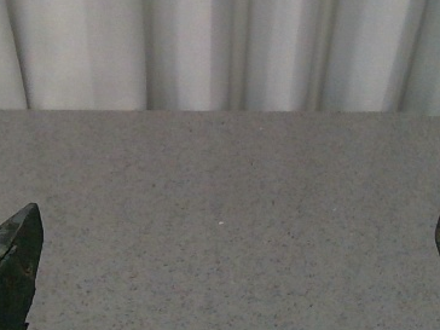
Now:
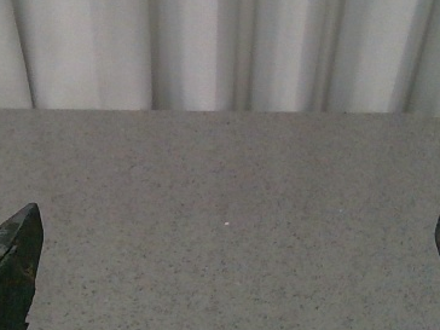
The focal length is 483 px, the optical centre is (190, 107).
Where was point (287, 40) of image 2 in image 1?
[281, 40]
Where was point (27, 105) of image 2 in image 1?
[21, 106]
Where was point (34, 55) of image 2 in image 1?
[28, 55]
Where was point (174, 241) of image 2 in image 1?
[169, 240]
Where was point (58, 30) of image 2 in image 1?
[52, 31]
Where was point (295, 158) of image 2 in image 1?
[289, 158]
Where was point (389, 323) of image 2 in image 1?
[383, 320]
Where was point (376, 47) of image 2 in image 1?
[369, 47]
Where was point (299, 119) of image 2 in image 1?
[293, 118]
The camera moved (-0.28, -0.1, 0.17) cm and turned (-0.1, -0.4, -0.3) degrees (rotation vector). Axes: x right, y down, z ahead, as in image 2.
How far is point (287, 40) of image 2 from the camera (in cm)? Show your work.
Match in image 1: (281, 40)
Lens distortion: small
Corrected for the turn = (281, 40) rotated by (0.1, 0.4, 0.3) degrees = (285, 40)
Disparity in x = 285 - 287 = -2 px, too small to triangulate
Depth: about 67.2 cm
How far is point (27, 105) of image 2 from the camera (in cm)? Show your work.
Match in image 1: (21, 106)
Lens distortion: small
Corrected for the turn = (21, 106) rotated by (0.1, 0.4, 0.3) degrees = (25, 104)
Disparity in x = 25 - 27 = -2 px, too small to triangulate
Depth: about 72.0 cm
